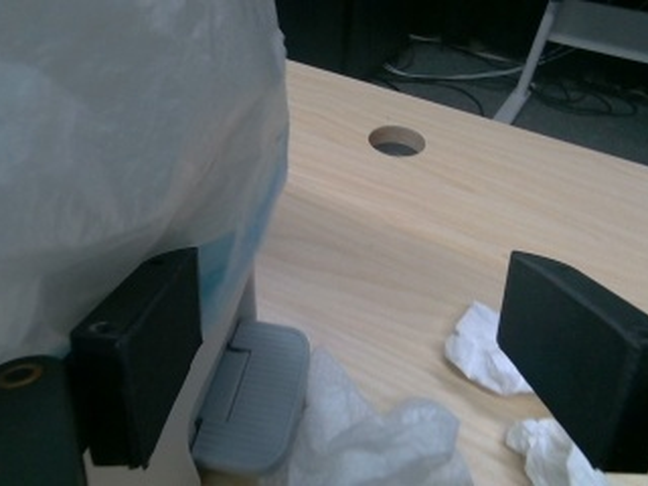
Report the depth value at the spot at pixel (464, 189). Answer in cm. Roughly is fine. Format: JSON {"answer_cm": 35}
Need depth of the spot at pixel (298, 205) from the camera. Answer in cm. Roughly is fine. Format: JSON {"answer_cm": 33}
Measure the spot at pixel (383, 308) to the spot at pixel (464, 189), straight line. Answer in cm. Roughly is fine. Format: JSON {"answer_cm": 14}
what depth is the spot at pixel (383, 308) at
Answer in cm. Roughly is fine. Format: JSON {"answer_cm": 26}
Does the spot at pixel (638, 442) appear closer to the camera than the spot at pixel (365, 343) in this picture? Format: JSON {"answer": true}
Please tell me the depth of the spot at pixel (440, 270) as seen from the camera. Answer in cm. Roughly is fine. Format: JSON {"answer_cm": 29}
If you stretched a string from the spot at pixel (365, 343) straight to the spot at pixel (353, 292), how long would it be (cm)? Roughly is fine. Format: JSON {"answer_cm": 4}
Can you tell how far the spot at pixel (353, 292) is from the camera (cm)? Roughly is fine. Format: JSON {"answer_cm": 27}
